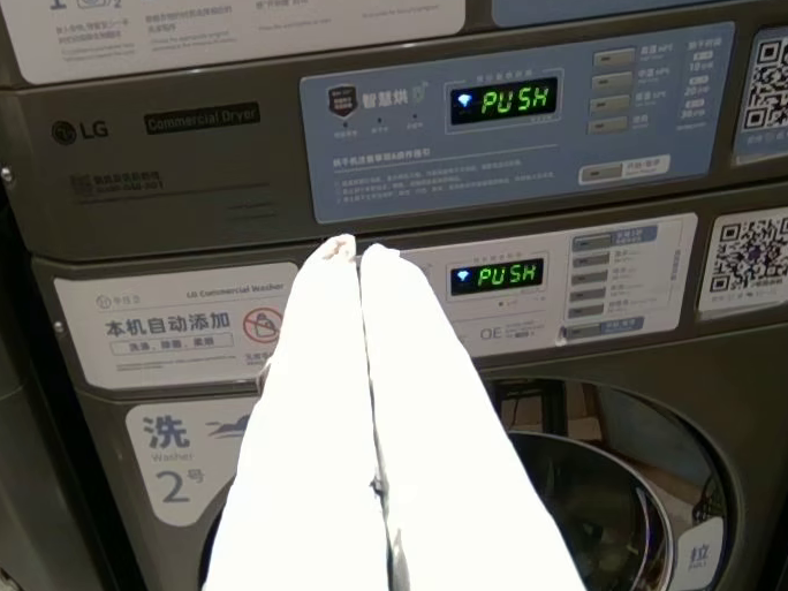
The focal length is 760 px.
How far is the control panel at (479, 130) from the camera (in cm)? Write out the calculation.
True size ~ 27.7 cm
Endpoints: (308, 153), (720, 99)
Size in the image = sqrt((720 - 308)**2 + (153 - 99)**2) = 416 px
Depth = focal length * true size / size in the image = 760 * 27.7 / 416 = 50.6 cm
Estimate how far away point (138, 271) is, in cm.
56.4
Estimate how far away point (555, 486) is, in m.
0.711
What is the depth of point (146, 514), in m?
0.707
